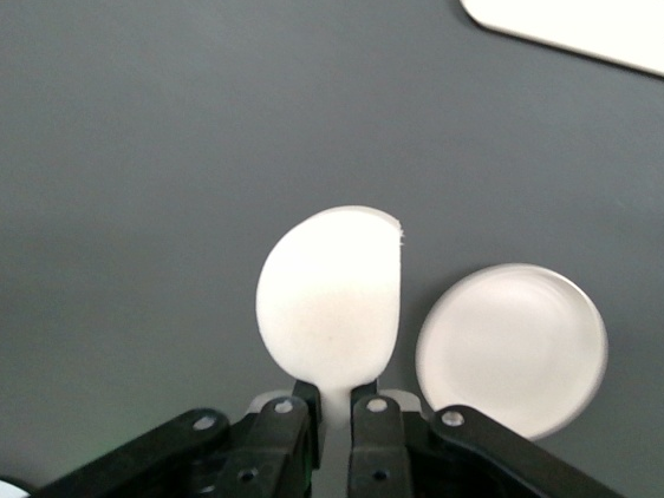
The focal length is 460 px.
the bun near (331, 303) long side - 7.1 centimetres
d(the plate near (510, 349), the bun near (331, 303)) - 40.5 centimetres
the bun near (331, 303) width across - 4.7 centimetres
